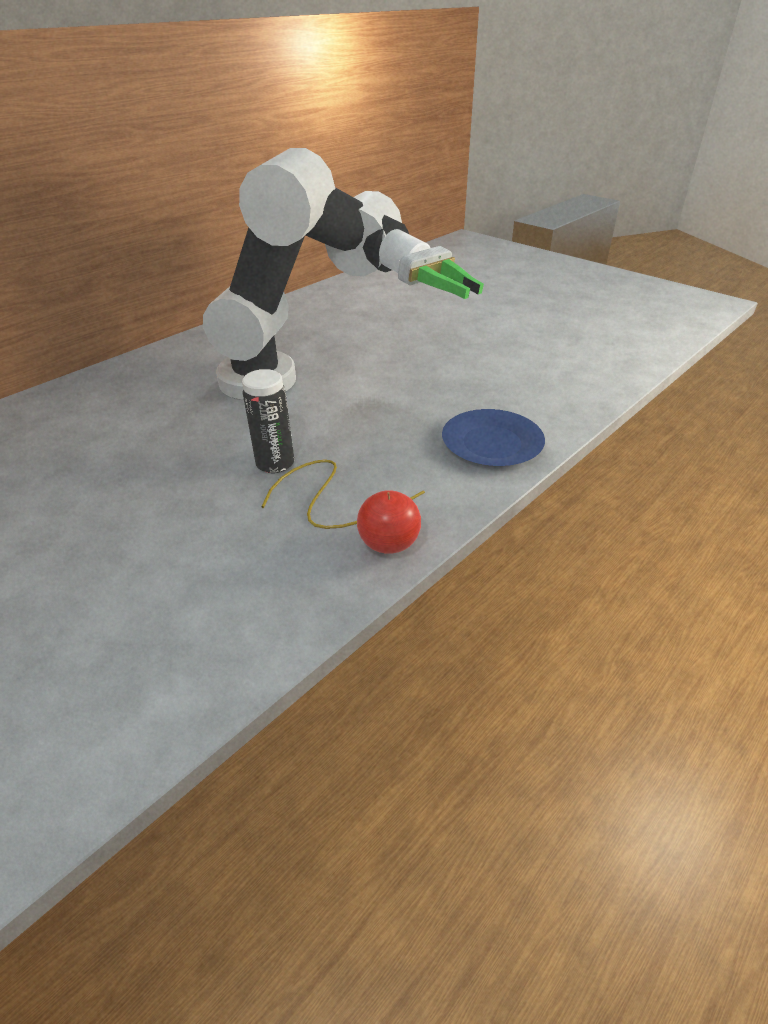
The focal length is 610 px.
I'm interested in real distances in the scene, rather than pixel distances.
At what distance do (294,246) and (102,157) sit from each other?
0.423 metres

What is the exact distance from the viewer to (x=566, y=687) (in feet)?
4.426

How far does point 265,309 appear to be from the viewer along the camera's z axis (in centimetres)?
102.8

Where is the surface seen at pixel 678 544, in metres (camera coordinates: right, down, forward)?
(0.810, 0.089, 1.687)

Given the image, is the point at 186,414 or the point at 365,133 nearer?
the point at 186,414

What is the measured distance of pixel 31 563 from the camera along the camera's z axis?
80.1cm

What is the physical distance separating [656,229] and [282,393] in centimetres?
378.6

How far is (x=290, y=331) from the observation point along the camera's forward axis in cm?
133.0

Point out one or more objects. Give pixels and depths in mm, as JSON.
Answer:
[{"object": "jar", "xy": [268, 420], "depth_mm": 874}]

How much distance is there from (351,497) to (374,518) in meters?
0.144

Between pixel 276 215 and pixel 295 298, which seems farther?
pixel 295 298

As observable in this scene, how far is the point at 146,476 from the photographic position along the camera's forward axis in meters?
0.940

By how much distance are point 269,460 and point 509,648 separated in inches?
31.32

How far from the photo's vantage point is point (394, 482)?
92.1 centimetres

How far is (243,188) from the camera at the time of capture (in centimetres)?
87.9

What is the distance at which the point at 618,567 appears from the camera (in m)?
1.623

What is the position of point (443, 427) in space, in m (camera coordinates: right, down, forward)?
(0.097, -0.138, 1.005)

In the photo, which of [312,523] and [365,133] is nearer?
[312,523]
